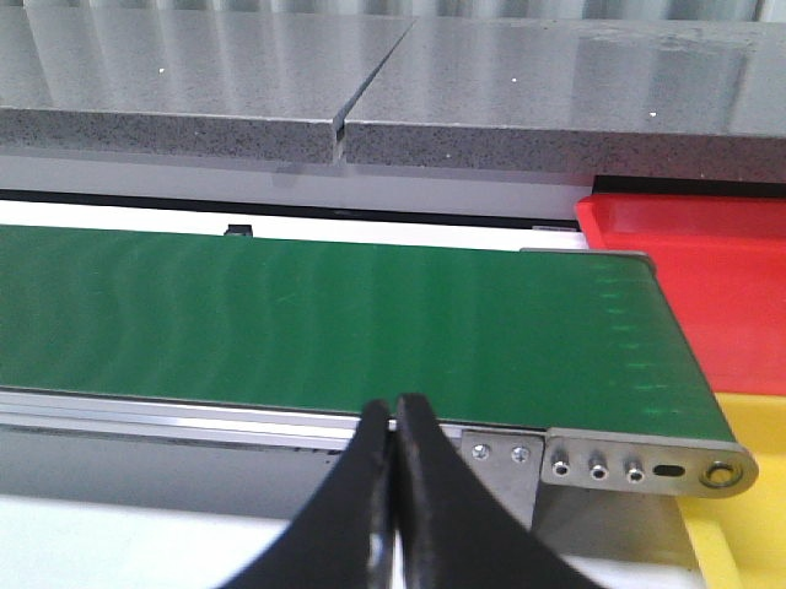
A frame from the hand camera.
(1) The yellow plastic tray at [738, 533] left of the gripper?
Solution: no
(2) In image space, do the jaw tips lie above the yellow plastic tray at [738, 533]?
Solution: yes
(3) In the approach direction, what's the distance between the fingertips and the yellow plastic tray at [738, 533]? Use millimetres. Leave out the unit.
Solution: 130
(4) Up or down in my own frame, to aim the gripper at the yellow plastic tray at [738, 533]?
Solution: down
